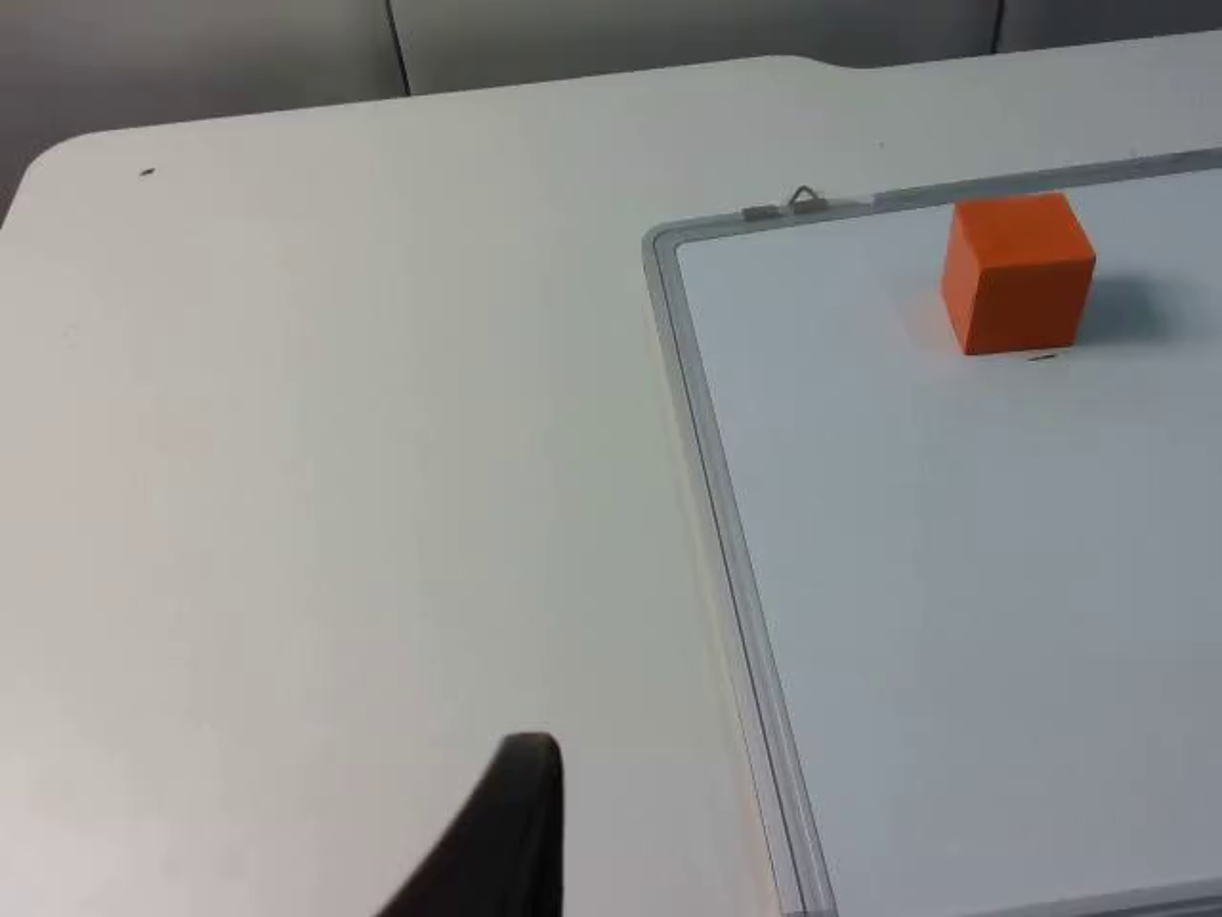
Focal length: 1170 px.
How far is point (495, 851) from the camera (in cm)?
8.9
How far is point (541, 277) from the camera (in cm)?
61.0
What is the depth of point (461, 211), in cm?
65.5
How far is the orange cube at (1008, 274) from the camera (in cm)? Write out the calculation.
True size ≈ 6.9 cm
Edge pixels: (941, 280), (1093, 267)
Apparent size = √((1093 - 941)² + (280 - 267)²) = 153 px
Distance = focal length · true size / apparent size = 1170 · 6.9 / 153 = 52.8 cm
